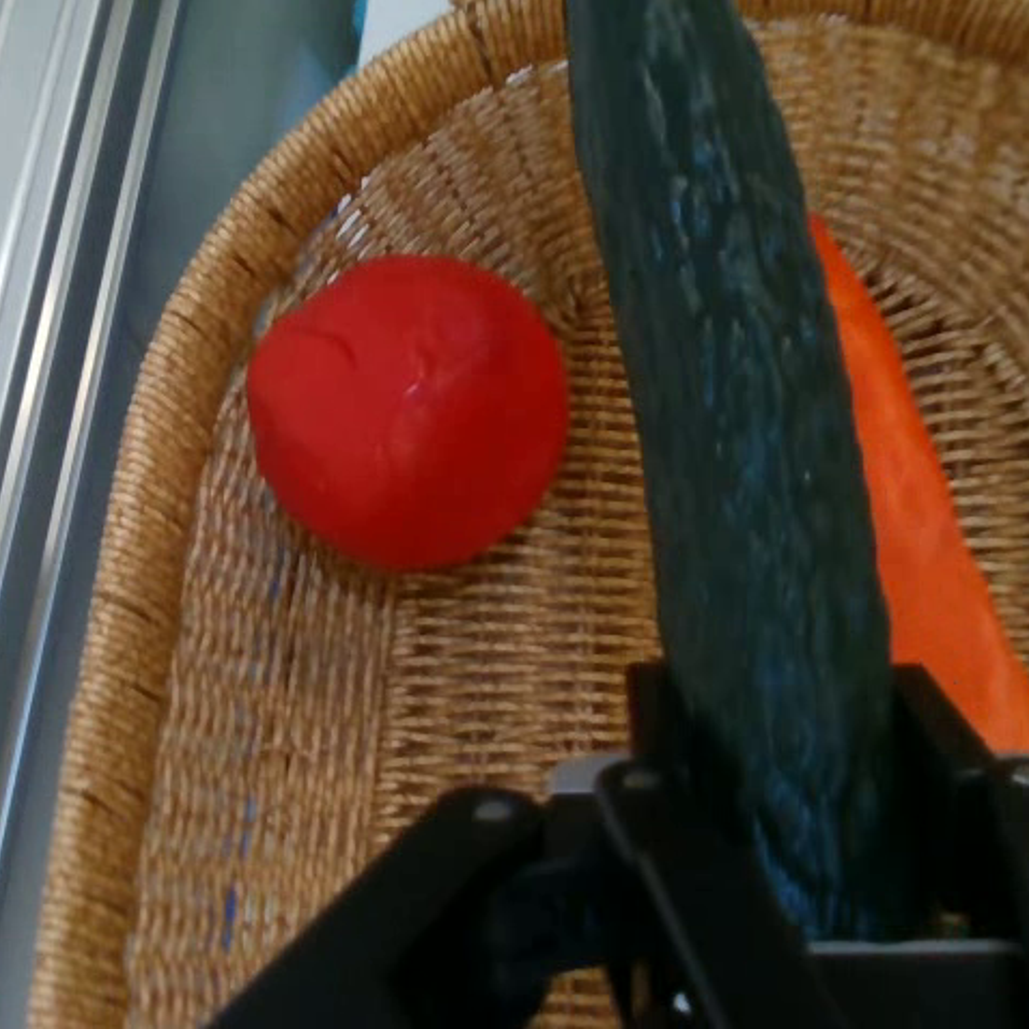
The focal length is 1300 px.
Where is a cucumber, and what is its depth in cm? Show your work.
Pixel: (737, 472)
Endpoints: (644, 481), (858, 444)
Span in pixels = √((858 − 644)² + (481 − 444)²) = 217 px
Physical span ≈ 2.6 cm
Depth = focal length × physical span / span in pixels = 1300 × 2.6 / 217 = 15.6 cm
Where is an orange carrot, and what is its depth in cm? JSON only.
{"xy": [915, 554], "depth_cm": 28.1}
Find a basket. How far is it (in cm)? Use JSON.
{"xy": [237, 707], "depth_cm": 32.8}
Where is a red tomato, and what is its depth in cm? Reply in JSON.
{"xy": [410, 410], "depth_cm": 29.8}
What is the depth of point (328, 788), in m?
0.332
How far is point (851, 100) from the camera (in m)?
0.324
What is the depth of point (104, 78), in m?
0.441
